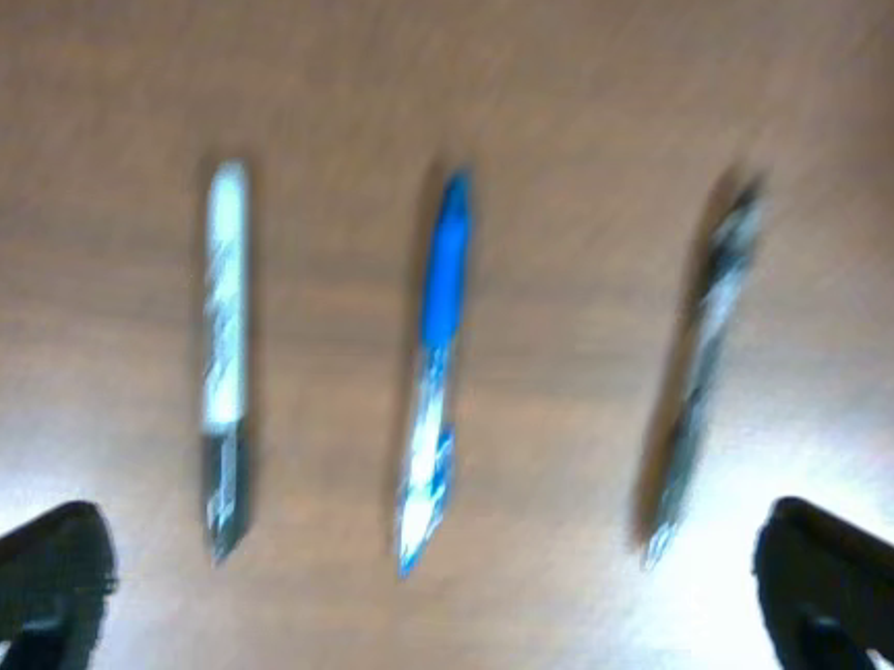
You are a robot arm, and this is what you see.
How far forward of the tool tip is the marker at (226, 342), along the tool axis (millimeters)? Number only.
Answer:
128
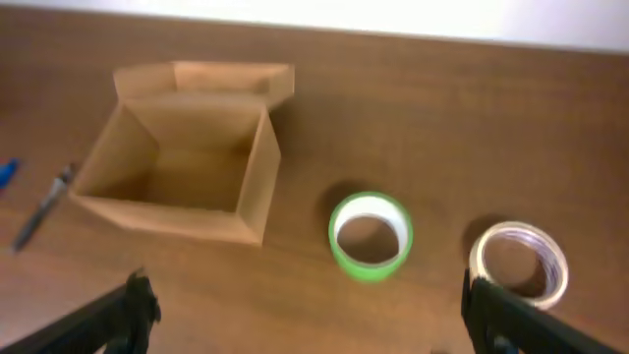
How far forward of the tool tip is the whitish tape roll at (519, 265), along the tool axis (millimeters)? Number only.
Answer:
221
